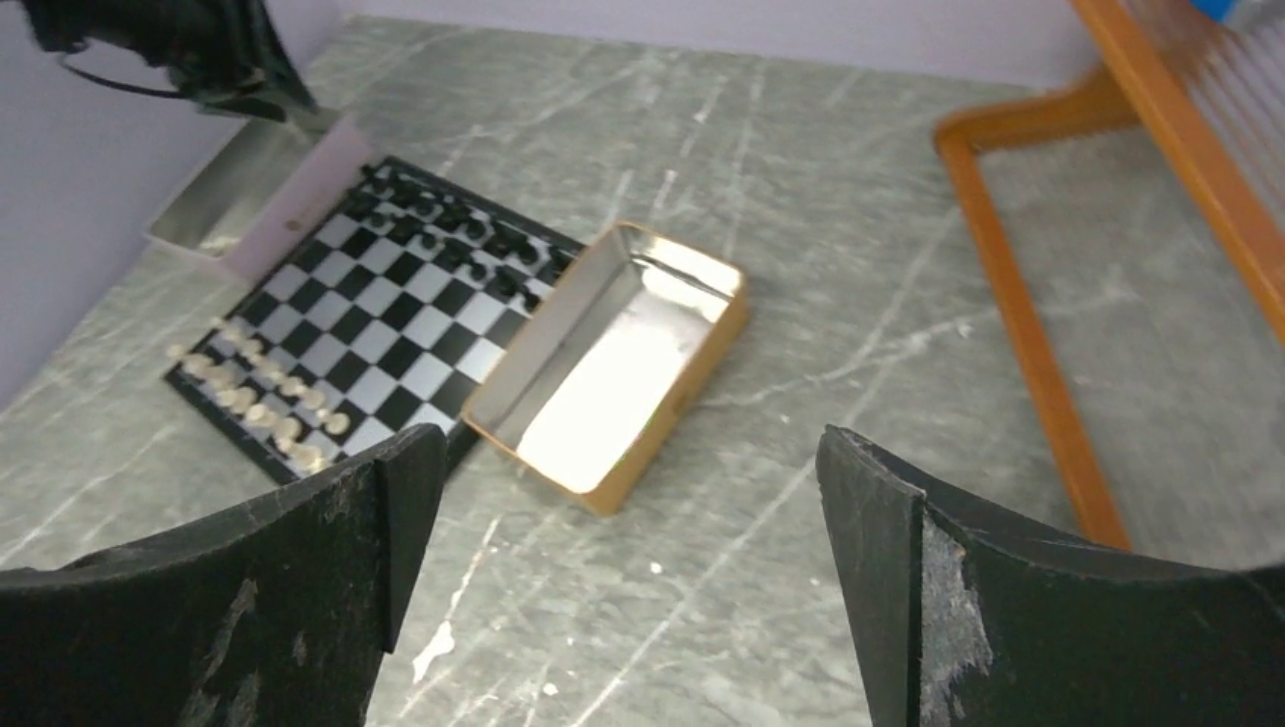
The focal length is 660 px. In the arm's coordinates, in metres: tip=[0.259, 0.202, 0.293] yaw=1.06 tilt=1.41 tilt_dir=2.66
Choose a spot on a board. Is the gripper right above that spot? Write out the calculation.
Board: pixel (350, 355)
Spot straight below the gripper: (733, 631)
Offset right in the image: about -0.292 m
Offset up in the image: about 0.211 m
Image right, in the arm's axes = (cos(yaw), sin(yaw)) = (cos(1.06), sin(1.06)) = (0.489, 0.872)
Image up, in the arm's axes = (-sin(yaw), cos(yaw)) = (-0.872, 0.489)
Move = offset right * image right + offset up * image up = -0.292 * (0.489, 0.872) + 0.211 * (-0.872, 0.489) = (-0.327, -0.151) m
Target = tip + move = (0.259, 0.202) + (-0.327, -0.151) = (-0.068, 0.051) m
Distance to move = sqrt((-0.327)^2 + (-0.151)^2) = 0.360 m
Lined up (within 0.02 m)? 0.360 >= 0.02, so no
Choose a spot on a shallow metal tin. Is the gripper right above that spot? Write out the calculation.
Shallow metal tin: pixel (617, 349)
Spot straight below the gripper: (733, 631)
Offset right in the image: about -0.075 m
Offset up in the image: about 0.201 m
Image right, in the arm's axes = (cos(yaw), sin(yaw)) = (cos(1.06), sin(1.06)) = (0.489, 0.872)
Image up, in the arm's axes = (-sin(yaw), cos(yaw)) = (-0.872, 0.489)
Move = offset right * image right + offset up * image up = -0.075 * (0.489, 0.872) + 0.201 * (-0.872, 0.489) = (-0.212, 0.033) m
Target = tip + move = (0.259, 0.202) + (-0.212, 0.033) = (0.047, 0.235) m
Distance to move = sqrt((-0.212)^2 + 0.033^2) = 0.215 m
Lined up (within 0.02 m)? 0.215 >= 0.02, so no
